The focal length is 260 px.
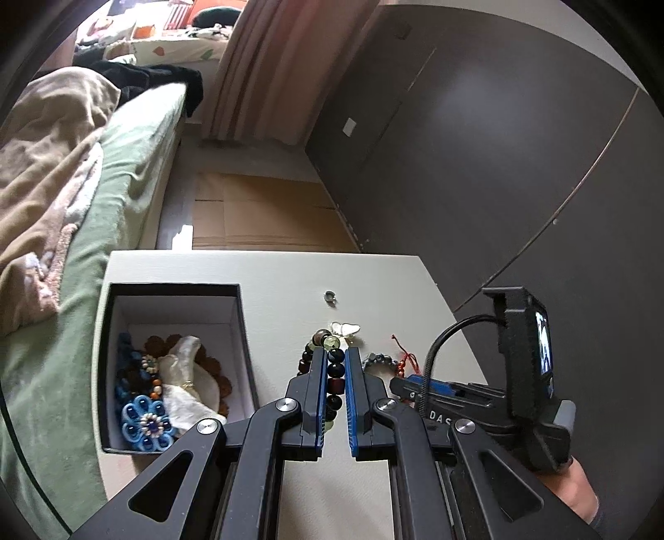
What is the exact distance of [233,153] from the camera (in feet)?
3.93

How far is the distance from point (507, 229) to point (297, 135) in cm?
130.1

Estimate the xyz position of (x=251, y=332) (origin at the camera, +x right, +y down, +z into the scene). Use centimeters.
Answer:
(-7.4, 3.9, 21.9)

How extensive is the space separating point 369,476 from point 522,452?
0.434 ft

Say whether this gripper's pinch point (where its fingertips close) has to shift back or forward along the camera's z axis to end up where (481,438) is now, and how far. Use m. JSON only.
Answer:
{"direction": "back", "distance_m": 0.073}

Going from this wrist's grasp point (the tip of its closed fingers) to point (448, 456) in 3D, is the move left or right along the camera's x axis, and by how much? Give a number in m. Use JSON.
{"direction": "right", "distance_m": 0.035}

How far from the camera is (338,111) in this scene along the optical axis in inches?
45.58

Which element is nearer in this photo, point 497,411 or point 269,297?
point 497,411

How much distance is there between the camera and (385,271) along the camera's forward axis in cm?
34.6

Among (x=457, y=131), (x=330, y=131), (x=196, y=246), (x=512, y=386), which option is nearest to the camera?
(x=512, y=386)

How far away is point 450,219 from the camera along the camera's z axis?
69.9 cm

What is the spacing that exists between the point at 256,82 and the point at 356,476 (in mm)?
1525

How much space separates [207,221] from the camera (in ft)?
2.79

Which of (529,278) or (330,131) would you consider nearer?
(529,278)

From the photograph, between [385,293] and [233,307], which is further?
[385,293]

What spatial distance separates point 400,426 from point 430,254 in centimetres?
78.1

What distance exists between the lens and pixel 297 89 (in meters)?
1.09

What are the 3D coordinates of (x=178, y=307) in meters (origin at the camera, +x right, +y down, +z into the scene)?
(-0.119, 0.014, 0.169)

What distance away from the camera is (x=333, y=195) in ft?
4.13

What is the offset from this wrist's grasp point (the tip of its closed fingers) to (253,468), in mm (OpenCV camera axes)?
(-20, 9, -81)

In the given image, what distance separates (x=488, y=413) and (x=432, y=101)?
96.1 centimetres

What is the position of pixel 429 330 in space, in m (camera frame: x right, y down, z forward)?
(0.123, 0.054, 0.312)

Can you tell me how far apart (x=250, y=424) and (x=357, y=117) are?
130.9 centimetres

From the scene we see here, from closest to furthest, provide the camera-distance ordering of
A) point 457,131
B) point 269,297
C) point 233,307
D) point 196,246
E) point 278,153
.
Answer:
1. point 233,307
2. point 269,297
3. point 457,131
4. point 196,246
5. point 278,153

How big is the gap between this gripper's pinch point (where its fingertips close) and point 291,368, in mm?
99

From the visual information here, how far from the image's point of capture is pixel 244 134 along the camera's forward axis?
4.014 feet

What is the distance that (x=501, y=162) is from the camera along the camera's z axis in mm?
528
